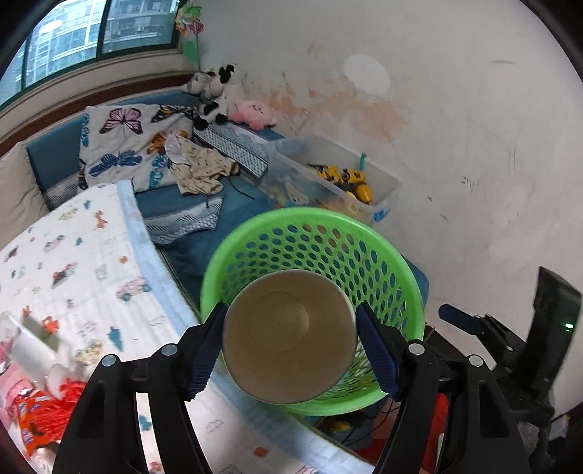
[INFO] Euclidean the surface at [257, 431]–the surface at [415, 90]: 91.7cm
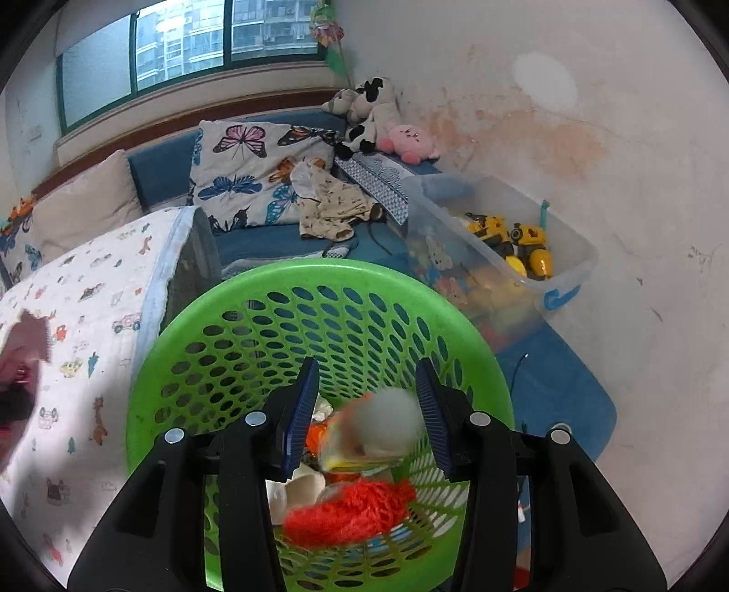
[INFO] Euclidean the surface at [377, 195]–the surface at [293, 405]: 89.8cm
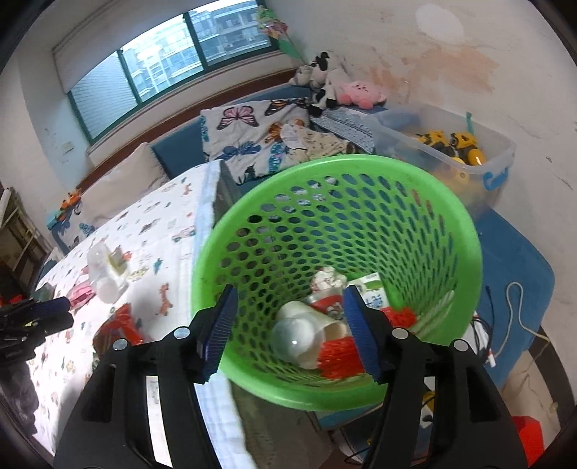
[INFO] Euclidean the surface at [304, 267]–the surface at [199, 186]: 27.7cm
